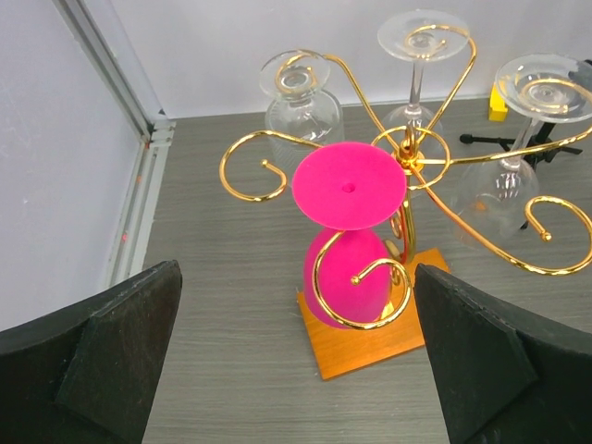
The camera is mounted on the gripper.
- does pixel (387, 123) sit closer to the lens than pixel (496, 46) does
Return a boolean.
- true
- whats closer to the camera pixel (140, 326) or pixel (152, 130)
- pixel (140, 326)
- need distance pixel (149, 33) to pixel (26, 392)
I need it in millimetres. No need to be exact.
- approximately 717 millimetres
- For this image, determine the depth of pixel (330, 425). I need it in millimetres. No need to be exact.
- approximately 479 millimetres
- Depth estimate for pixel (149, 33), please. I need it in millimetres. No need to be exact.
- approximately 666 millimetres
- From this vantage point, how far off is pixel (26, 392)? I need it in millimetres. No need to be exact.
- approximately 68 millimetres
